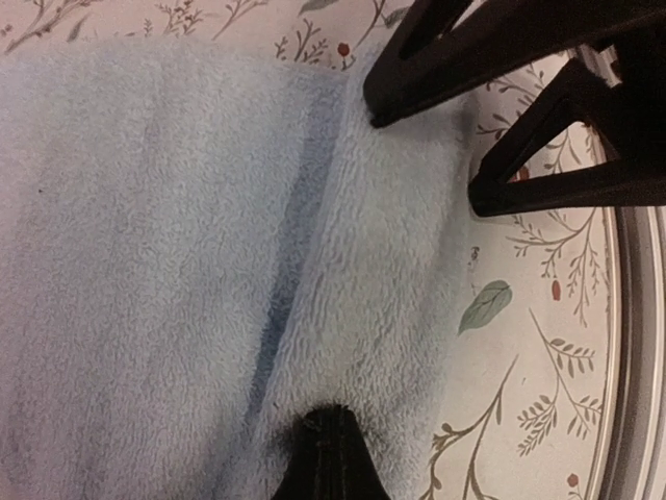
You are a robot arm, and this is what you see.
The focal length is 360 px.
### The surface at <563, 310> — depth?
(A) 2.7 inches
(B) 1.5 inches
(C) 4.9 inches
C

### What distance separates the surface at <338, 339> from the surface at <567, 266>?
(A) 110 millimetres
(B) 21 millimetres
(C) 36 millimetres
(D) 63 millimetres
A

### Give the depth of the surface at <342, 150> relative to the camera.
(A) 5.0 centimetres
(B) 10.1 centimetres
B

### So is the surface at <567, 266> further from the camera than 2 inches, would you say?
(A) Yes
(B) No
A

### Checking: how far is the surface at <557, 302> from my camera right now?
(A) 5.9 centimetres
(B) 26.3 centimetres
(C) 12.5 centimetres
C

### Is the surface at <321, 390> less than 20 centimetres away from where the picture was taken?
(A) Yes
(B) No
A

